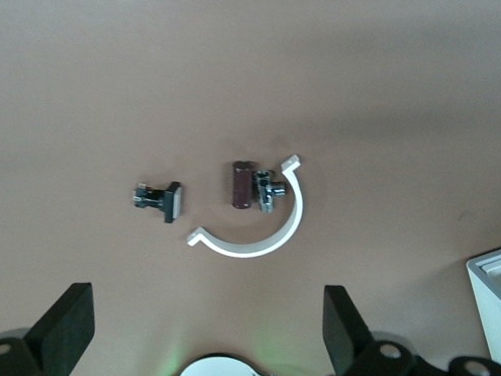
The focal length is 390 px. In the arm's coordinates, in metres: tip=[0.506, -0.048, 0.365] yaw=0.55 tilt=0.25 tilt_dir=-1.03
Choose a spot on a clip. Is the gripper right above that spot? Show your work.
Clip: at (259, 251)
Where the gripper would land: (223, 112)
Offset right in the picture ≈ 0.045 m
Offset up in the picture ≈ -0.205 m
Picture right, in the arm's axes = (cos(yaw), sin(yaw)) = (cos(0.55), sin(0.55)) = (0.853, 0.523)
Picture up, in the arm's axes = (-sin(yaw), cos(yaw)) = (-0.523, 0.853)
Move = offset right × picture right + offset up × picture up = 0.045 × (0.853, 0.523) + (-0.205) × (-0.523, 0.853) = (0.146, -0.151) m
Goal = tip + move = (0.506, -0.048) + (0.146, -0.151) = (0.652, -0.199) m
Distance to move = √(0.146² + (-0.151)²) = 0.210 m
Lined up (within 0.02 m)? 0.210 ≥ 0.02, so no
